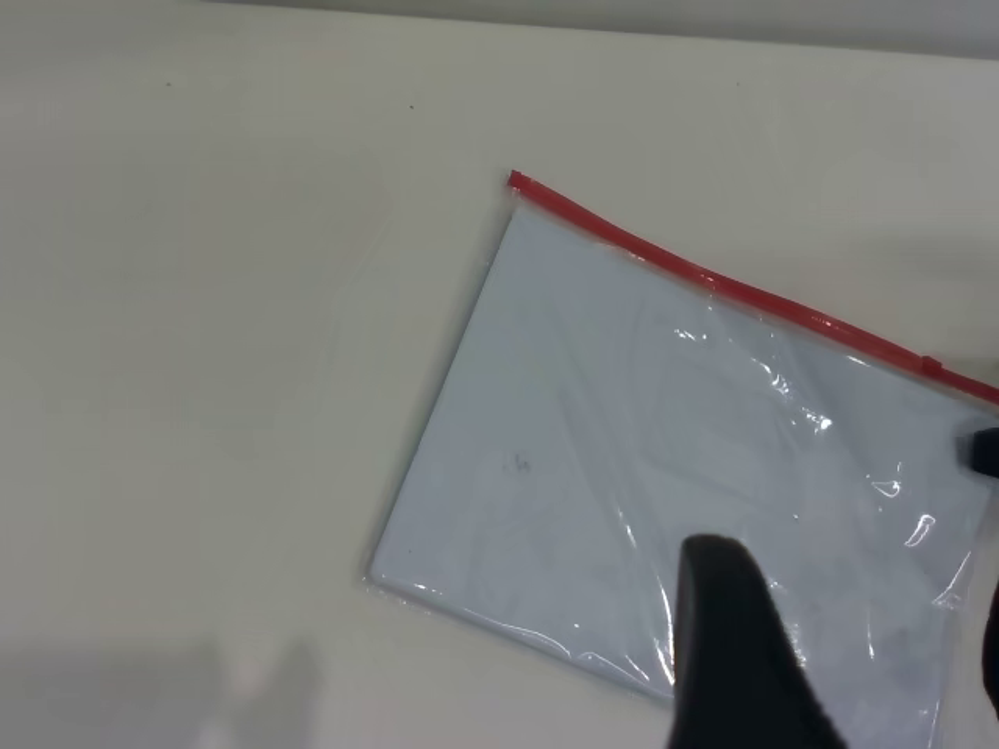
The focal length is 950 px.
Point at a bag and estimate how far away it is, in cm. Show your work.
Pixel: (625, 453)
Edges: (446, 378), (963, 588)
Size in pixels = sqrt((963 - 446)**2 + (588 - 378)**2) = 558 px
Physical size ~ 30.3 cm
Distance from the camera = focal length * physical size / size in pixels = 950 * 30.3 / 558 = 51.6 cm
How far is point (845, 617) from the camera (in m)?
0.498
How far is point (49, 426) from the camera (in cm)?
40.7
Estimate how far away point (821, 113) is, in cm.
59.7
